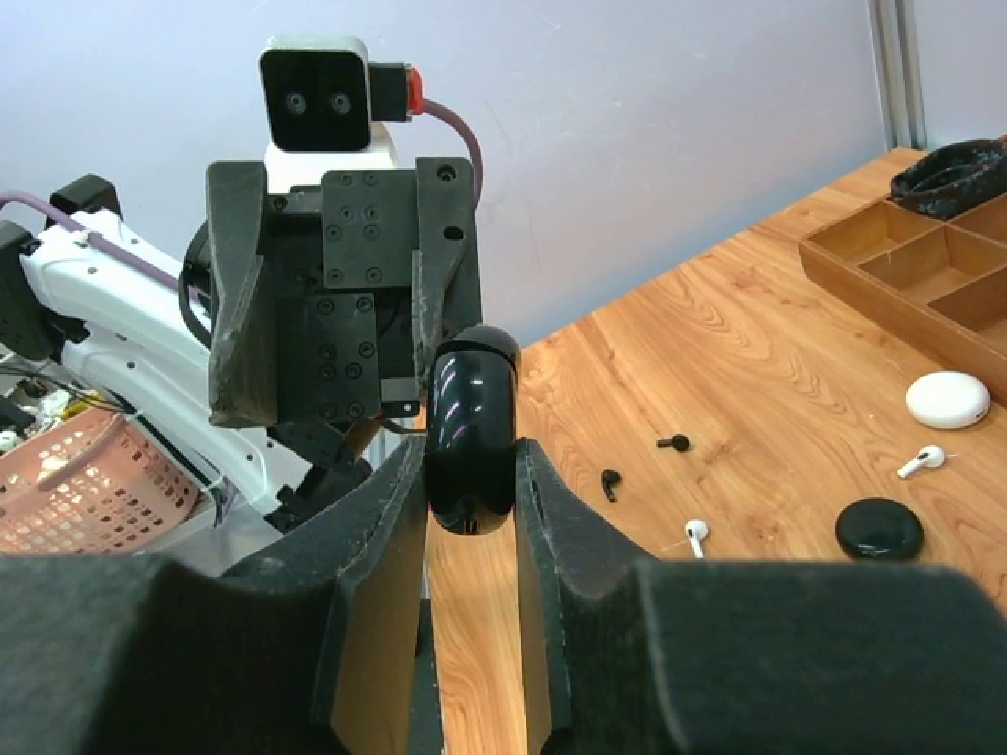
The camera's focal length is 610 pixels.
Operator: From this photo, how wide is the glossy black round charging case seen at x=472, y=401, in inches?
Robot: Probably around 0.8 in.
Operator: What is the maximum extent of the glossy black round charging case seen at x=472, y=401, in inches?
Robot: Somewhere around 1.9 in.
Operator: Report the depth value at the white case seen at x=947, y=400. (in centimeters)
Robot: Roughly 43.5 cm from the viewpoint.
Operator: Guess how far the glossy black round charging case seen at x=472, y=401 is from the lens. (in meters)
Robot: The glossy black round charging case seen at x=472, y=401 sits about 0.132 m away.
